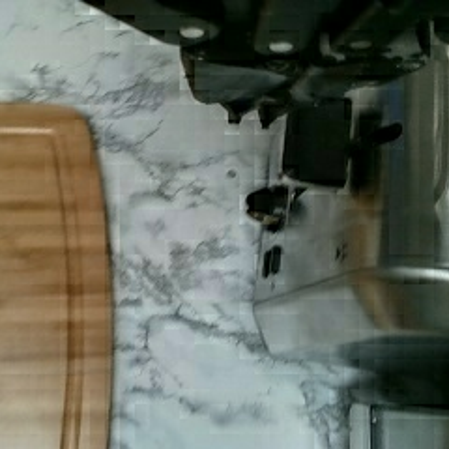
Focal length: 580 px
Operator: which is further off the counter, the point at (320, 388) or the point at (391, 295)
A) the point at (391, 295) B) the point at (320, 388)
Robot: A
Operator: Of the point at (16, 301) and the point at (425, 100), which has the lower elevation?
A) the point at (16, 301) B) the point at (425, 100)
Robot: A
